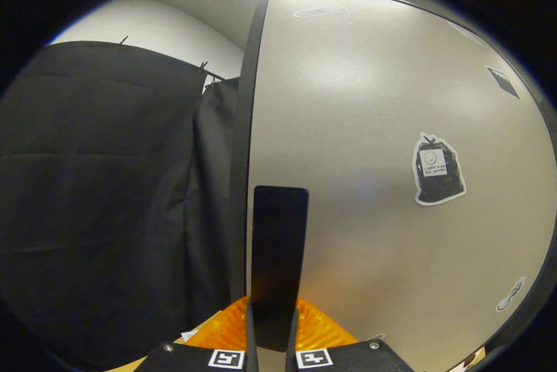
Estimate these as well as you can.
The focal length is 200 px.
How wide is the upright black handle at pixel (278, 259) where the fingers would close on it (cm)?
About 3.1 cm.
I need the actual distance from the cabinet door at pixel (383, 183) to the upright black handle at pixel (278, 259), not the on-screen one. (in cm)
About 9.1 cm.
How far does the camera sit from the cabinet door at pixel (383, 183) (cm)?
About 12.3 cm.
